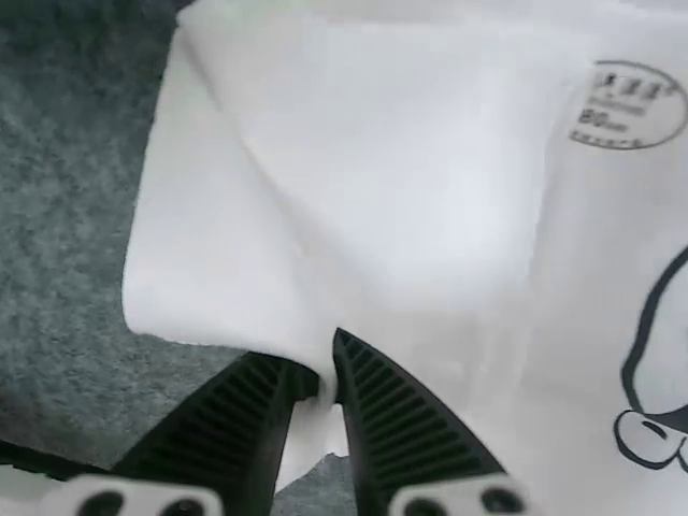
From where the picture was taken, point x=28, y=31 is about 13 cm away.
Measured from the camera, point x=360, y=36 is 12 cm away.
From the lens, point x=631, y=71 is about 12 cm away.
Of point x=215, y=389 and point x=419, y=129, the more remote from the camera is point x=419, y=129.
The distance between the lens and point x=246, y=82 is 13 cm.
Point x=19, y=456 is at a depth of 21 cm.
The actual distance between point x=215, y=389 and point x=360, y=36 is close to 9 cm.
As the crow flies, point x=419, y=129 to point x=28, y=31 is 11 cm.
